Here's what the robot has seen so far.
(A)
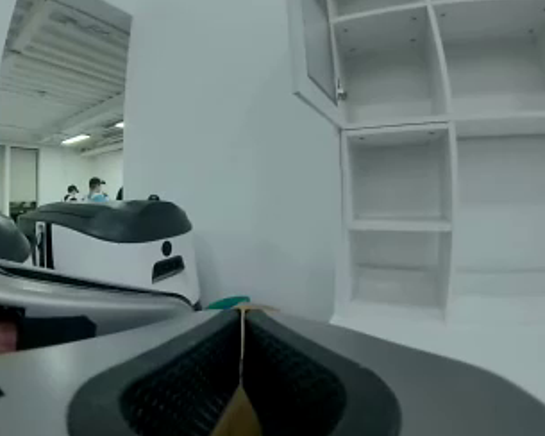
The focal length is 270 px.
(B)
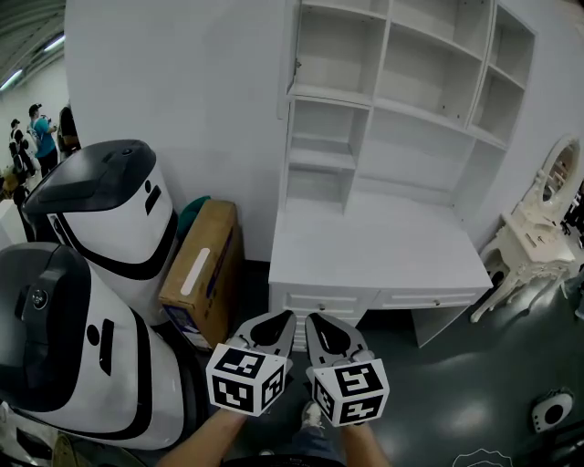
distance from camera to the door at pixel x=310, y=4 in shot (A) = 0.49 meters.
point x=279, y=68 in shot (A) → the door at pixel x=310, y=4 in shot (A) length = 0.50 meters.
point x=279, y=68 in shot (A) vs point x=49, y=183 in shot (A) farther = Point x=49, y=183 in shot (A).
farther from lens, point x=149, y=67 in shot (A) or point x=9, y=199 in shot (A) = Point x=9, y=199 in shot (A).
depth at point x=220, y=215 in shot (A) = 1.17 meters.
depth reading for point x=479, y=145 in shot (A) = 0.72 meters.
